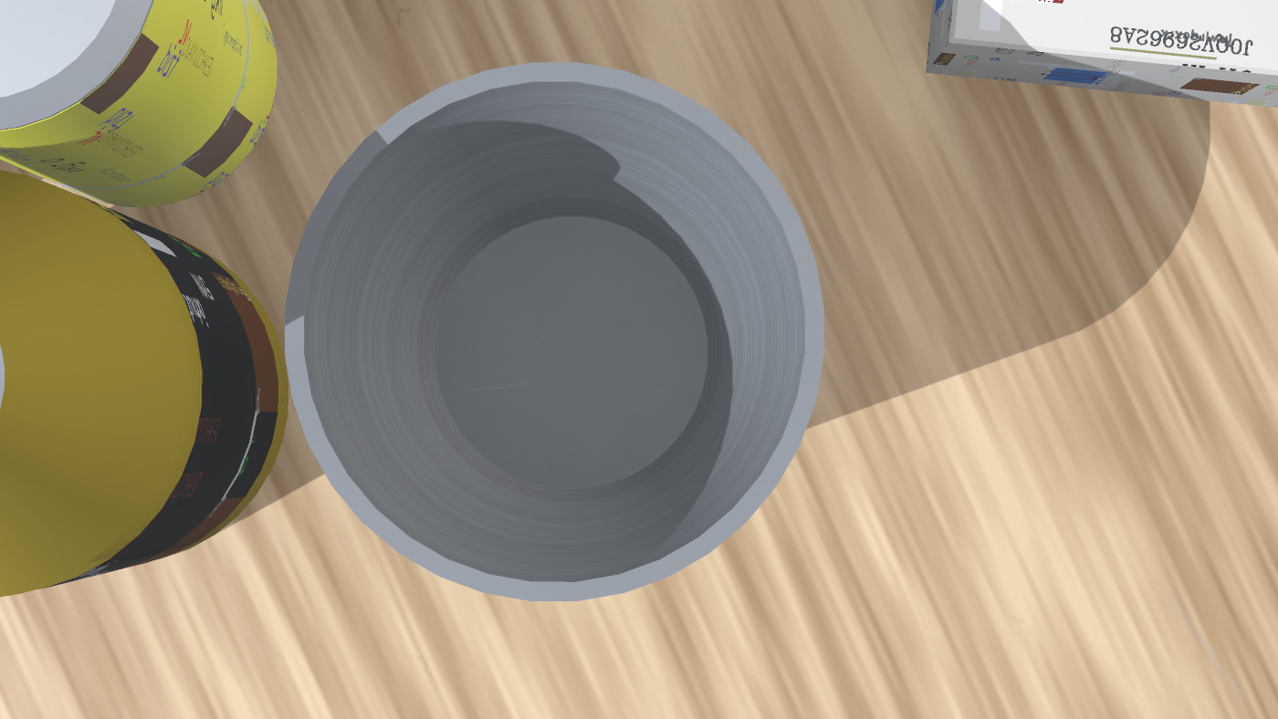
Measure the spot at (900,343) to the cup located at (554,331), straight line. [millimetres] Tell me briefly.
Around 67mm, point to point.

Kindly provide the distance between the spot at (57,417) and the spot at (269,50). [millimetres] Answer in a sentence.
That's roughly 145mm.

Let me know the depth of the cup located at (554,331). [millimetres] Tell me briefly.
Close to 510mm.

Which sits further from the lens, the spot at (57,417) or the spot at (287,39)? Answer in a sentence.
It would be the spot at (287,39).

Tell me the distance between the spot at (829,673) and the spot at (287,39). [millimetres] Tell me briefly.
Looks like 163mm.

